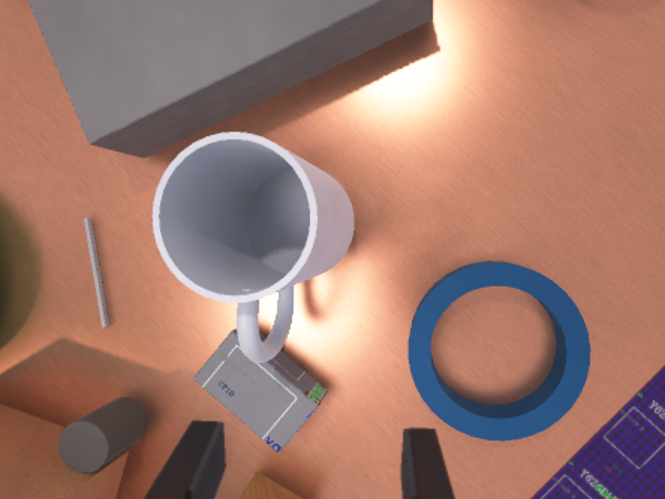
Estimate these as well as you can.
Operator: Which is closer to the camera if you compare the mug at (249, 228) and the spot at pixel (193, 87)?
Robot: The spot at pixel (193, 87)
Operator: Which is closer to the camera if you compare the box at (261, 391) and the spot at pixel (80, 255)?
Robot: The box at (261, 391)
Operator: How far is the cylinder at (102, 435) from me, looking through this camera, in centimeters?
Robot: 31.5cm
